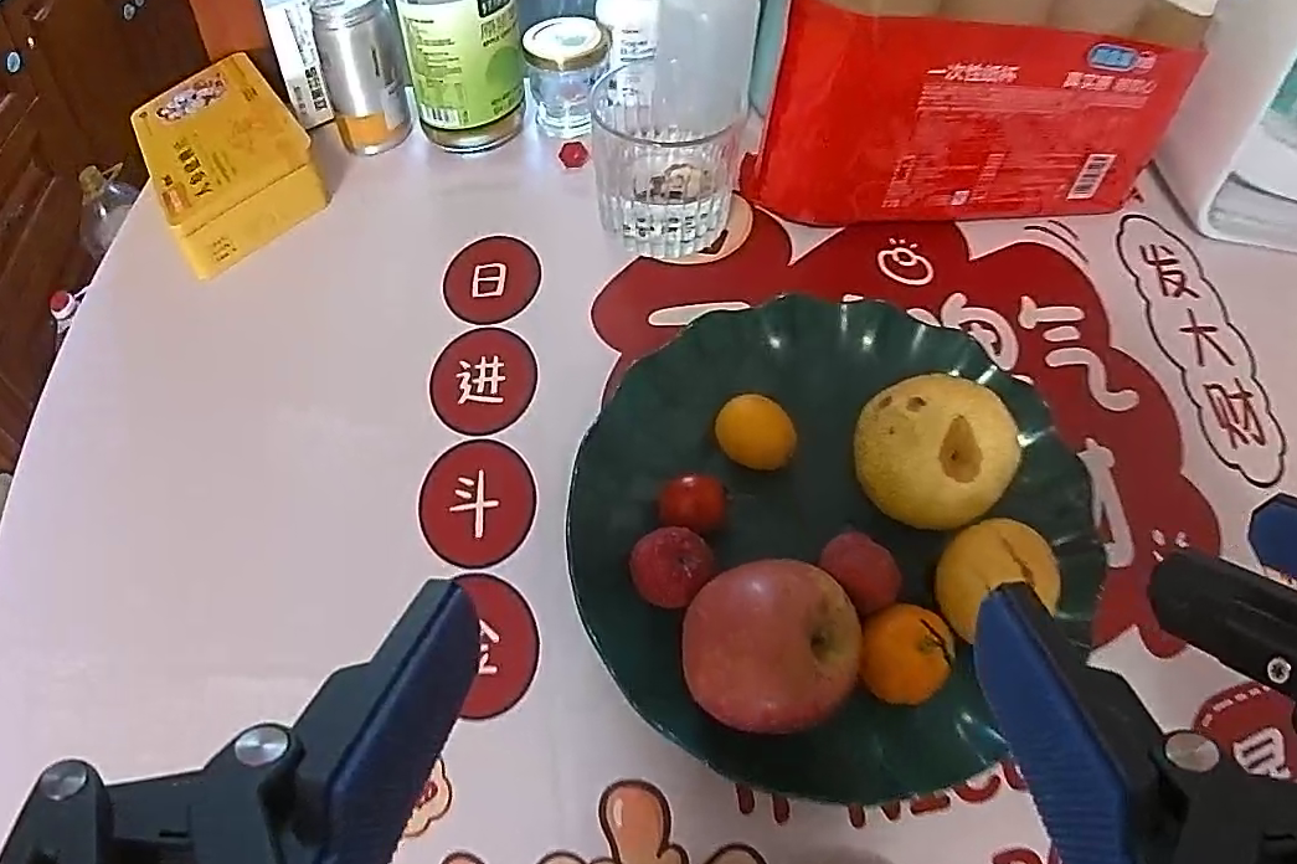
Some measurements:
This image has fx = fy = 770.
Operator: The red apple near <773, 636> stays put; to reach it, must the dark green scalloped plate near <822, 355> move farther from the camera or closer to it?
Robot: closer
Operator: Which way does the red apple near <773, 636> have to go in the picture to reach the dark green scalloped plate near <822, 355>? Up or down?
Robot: up
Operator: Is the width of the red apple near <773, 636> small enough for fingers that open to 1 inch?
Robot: No
